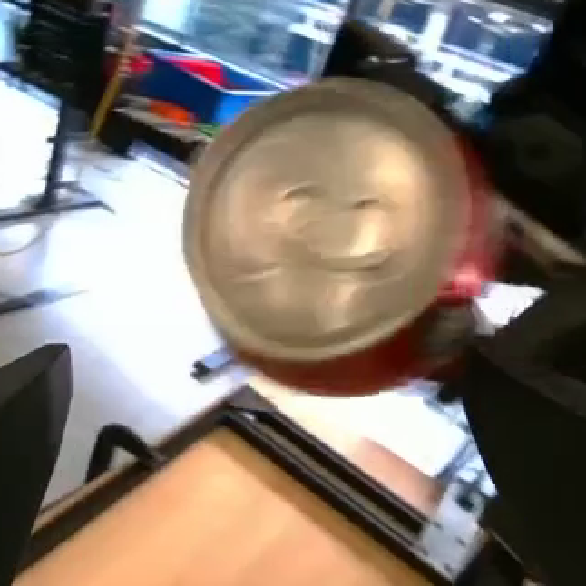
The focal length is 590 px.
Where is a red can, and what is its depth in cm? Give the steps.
Position in the image: (340, 231)
Endpoints: (292, 92), (390, 384)
Apparent span = √((390 - 292)² + (384 - 92)²) = 308 px
Physical span ≈ 6.5 cm
Distance = focal length × physical span / apparent span = 590 × 6.5 / 308 = 12.5 cm
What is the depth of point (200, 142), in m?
2.313
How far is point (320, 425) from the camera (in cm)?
85.8
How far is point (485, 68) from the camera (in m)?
3.195
